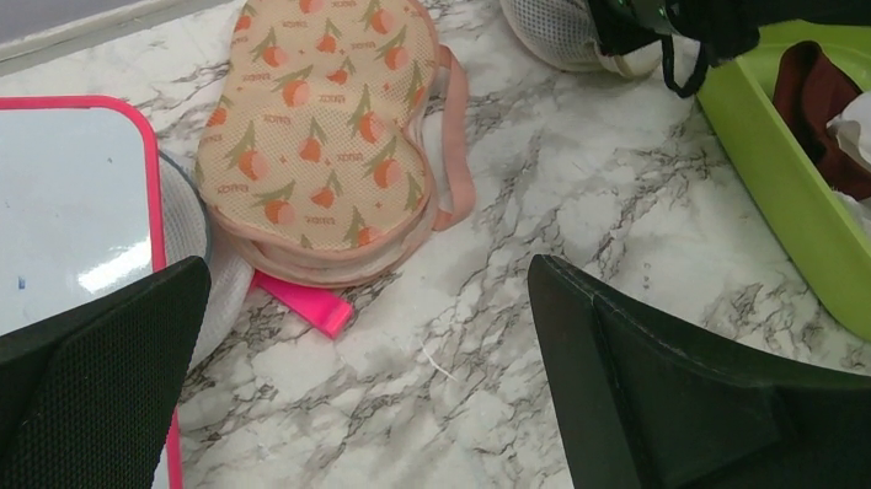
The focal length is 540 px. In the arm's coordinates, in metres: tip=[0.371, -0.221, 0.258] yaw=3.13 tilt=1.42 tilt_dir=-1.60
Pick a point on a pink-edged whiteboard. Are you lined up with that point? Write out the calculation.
Pink-edged whiteboard: pixel (14, 193)
Going straight down, the gripper lands at: (333, 415)
Offset right in the image: about -0.158 m
Offset up in the image: about 0.071 m
Image right, in the arm's axes = (cos(yaw), sin(yaw)) = (cos(3.13), sin(3.13)) = (-1.000, 0.012)
Image up, in the arm's axes = (-sin(yaw), cos(yaw)) = (-0.012, -1.000)
Move = offset right * image right + offset up * image up = -0.158 * (-1.000, 0.012) + 0.071 * (-0.012, -1.000) = (0.157, -0.073) m
Target = tip + move = (0.371, -0.221) + (0.157, -0.073) = (0.528, -0.294) m
Distance to move = sqrt(0.157^2 + (-0.073)^2) = 0.173 m
Lined up (within 0.02 m)? 0.173 >= 0.02, so no
